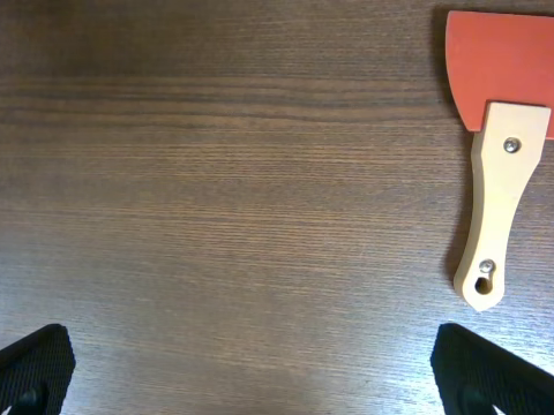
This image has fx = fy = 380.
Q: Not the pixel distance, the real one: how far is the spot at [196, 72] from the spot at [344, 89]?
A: approx. 107 mm
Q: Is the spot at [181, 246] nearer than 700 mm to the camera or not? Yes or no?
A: yes
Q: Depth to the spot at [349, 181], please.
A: approx. 265 mm
